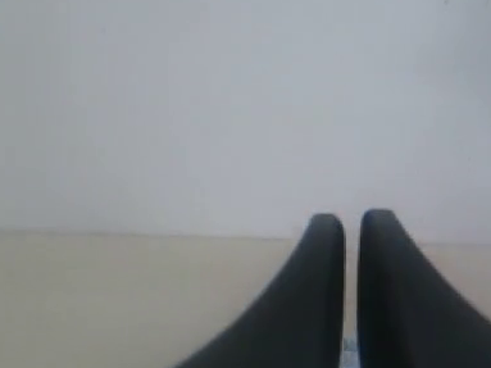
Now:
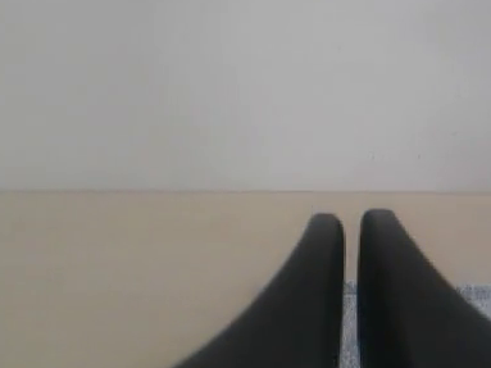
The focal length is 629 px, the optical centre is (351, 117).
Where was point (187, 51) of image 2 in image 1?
[194, 95]
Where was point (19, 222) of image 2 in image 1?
[17, 260]
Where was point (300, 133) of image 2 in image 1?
[302, 180]
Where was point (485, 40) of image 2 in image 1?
[489, 93]
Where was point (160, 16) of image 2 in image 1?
[170, 59]
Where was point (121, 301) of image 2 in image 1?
[114, 348]
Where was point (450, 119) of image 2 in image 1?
[453, 171]
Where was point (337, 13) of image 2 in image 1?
[344, 62]
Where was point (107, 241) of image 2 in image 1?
[103, 284]
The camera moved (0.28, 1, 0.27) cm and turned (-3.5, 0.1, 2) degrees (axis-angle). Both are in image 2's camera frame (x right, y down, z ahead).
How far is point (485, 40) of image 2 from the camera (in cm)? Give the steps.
In image 1: (489, 93)
Lens distortion: small
Without the rotation = (489, 93) rotated by (3.5, -0.1, -2) degrees = (487, 50)
Shift in y = 50 - 40 = 10 px
Pixels from centre = 50 - 117 = -67 px
Depth = (focal length * move down - pixels from centre * move ahead) / shift = (629 * 1 - (-67) * 0.27) / 10 = (629 - (-18.09)) / 10 = 647.09 / 10 = 64.7 cm
